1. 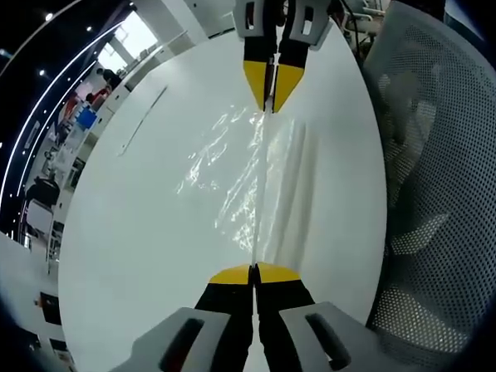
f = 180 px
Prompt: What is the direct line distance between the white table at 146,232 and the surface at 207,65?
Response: 52.2 cm

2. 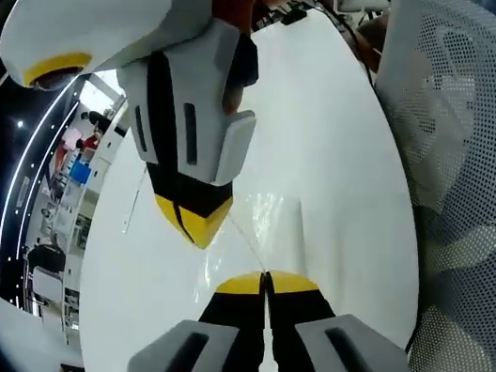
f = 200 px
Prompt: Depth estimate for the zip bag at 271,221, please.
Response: 23.0 cm

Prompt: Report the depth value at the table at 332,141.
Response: 22.6 cm

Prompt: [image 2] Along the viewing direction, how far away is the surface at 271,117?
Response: 31.3 cm

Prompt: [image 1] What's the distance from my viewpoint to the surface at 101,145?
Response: 64.1 cm

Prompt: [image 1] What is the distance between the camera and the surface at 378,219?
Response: 13.6 cm

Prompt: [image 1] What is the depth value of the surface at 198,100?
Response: 35.7 cm

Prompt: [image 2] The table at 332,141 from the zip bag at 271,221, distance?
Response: 12.3 cm

